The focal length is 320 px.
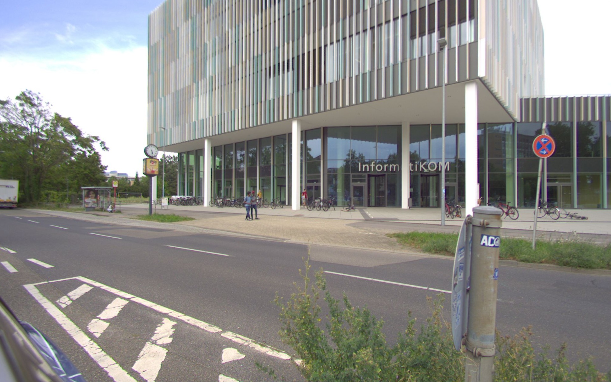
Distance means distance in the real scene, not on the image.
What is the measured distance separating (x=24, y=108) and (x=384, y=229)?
56.6 meters

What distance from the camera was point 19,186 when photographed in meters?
40.4

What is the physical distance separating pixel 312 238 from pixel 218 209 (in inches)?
957

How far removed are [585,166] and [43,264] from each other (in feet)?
125

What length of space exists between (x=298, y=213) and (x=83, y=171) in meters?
53.4

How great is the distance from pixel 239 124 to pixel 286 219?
631 inches

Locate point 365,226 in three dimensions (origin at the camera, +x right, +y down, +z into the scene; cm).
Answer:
(314, 173, 1544)

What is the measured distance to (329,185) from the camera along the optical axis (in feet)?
103

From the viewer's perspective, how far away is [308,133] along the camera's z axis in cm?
3474

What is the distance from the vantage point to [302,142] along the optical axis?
33243mm

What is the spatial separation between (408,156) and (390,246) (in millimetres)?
20928

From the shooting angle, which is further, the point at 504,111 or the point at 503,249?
the point at 504,111

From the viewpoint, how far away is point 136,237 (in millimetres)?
12900

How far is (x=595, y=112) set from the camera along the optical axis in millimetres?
28474

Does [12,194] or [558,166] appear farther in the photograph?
[12,194]

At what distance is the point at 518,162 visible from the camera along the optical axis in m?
29.3

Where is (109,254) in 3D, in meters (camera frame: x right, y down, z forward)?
(-4.99, 1.65, 8.30)

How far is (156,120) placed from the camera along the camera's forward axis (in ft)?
150

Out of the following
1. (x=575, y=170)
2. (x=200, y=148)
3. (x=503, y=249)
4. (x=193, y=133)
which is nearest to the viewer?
(x=503, y=249)

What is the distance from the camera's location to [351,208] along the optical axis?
83.1 ft

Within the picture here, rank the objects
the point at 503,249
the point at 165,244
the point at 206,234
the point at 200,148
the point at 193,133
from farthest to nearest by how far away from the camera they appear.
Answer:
the point at 200,148, the point at 193,133, the point at 206,234, the point at 165,244, the point at 503,249

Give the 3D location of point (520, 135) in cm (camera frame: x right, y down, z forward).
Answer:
(2021, -483, 2917)
